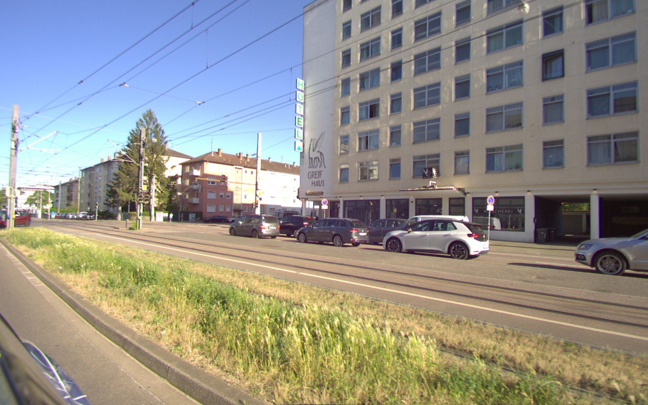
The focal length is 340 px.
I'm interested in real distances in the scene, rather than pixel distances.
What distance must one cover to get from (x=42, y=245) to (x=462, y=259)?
13423mm

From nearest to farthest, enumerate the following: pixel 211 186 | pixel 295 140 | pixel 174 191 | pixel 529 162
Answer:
1. pixel 529 162
2. pixel 295 140
3. pixel 174 191
4. pixel 211 186

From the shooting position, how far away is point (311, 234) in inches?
735

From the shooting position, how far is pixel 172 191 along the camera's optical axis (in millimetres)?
63098

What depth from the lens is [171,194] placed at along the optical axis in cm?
6494

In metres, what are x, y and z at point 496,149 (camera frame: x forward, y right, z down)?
(23.90, 12.63, -3.57)

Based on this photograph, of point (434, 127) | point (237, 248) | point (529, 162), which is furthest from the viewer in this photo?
point (434, 127)

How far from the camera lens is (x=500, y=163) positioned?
23.9m

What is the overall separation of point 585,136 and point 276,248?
64.9 ft

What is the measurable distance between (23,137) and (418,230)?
78.4 feet

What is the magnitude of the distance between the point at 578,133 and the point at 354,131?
56.9ft

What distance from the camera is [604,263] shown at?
9.88 meters

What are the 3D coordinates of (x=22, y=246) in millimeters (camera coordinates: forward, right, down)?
(10981, -9675, 1429)

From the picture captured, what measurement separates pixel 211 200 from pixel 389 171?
48.4 metres

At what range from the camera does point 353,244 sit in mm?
16874

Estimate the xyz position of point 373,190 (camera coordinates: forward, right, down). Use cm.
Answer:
(3098, 500, -101)

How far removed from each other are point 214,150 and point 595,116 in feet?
222

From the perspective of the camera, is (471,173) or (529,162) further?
(471,173)

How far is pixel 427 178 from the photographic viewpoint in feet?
88.9

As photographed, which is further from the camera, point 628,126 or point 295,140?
point 295,140

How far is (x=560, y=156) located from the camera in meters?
21.4

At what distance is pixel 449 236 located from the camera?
13.1 meters

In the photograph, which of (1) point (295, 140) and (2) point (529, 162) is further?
(1) point (295, 140)
